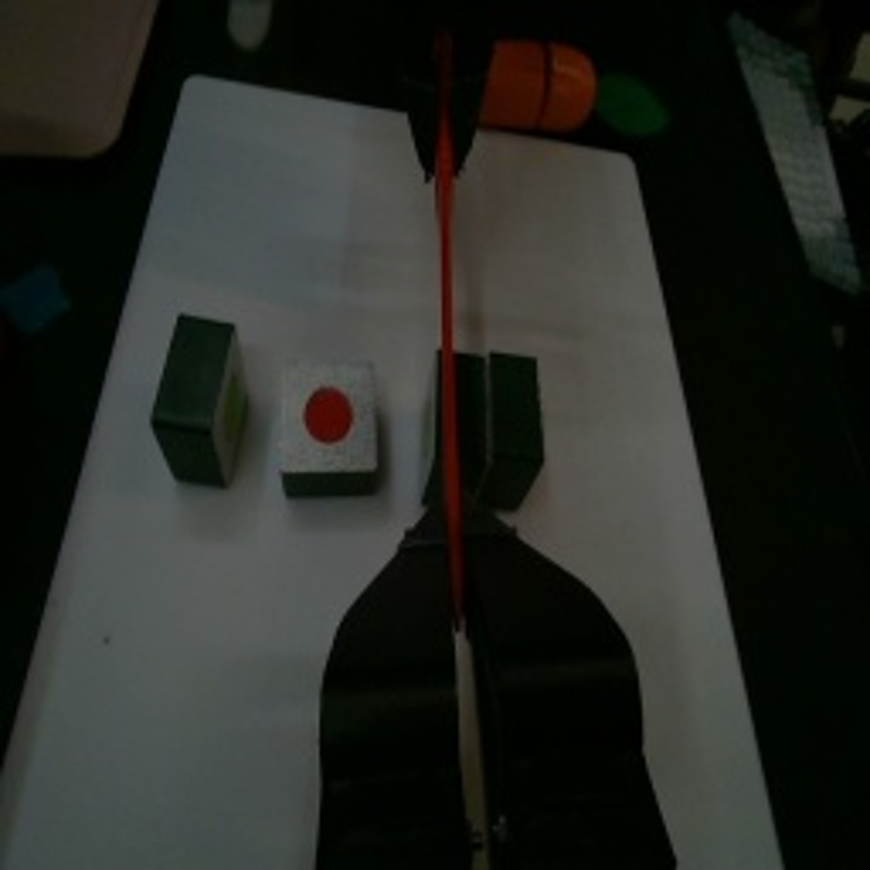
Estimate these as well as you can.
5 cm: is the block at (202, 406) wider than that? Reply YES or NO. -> NO.
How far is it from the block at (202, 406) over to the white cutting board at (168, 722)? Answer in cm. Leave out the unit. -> 7.7
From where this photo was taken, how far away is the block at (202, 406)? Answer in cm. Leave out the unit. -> 17.0
